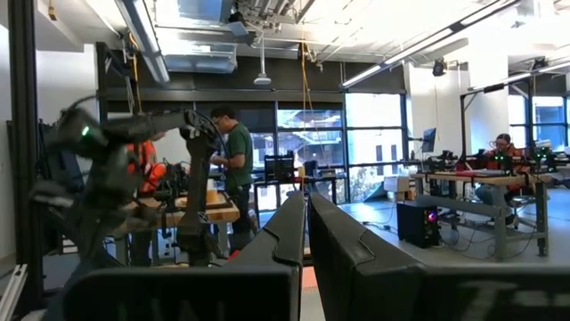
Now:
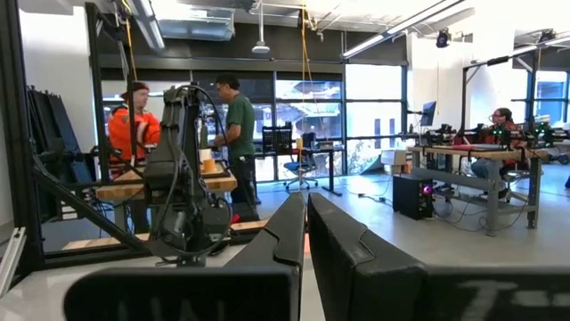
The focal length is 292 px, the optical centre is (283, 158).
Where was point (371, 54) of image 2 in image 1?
[370, 84]
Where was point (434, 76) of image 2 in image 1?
[432, 103]
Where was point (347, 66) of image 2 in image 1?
[347, 95]
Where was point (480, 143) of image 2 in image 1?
[483, 168]
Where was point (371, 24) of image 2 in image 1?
[369, 55]
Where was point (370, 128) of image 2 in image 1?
[372, 155]
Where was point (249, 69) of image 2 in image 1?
[251, 99]
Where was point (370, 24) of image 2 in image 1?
[368, 55]
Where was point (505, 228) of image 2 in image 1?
[515, 256]
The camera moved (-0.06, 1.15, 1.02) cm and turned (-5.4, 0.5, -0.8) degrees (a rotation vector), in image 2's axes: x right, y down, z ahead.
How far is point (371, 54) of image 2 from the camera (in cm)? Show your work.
Same point in image 1: (370, 84)
Lens distortion: small
With the camera's turn undone = (370, 84) rotated by (5.4, -0.5, 0.8) degrees = (371, 55)
Parallax in y = 55 − 54 = 1 px, too small to triangulate
Depth ≈ 528.3 cm
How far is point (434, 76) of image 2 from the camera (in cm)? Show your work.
Same point in image 1: (432, 103)
Lens distortion: small
With the camera's turn undone = (432, 103) rotated by (5.4, -0.5, 0.8) degrees = (433, 76)
Parallax in x = 433 − 434 = -1 px, too small to triangulate
Depth ≈ 509.0 cm
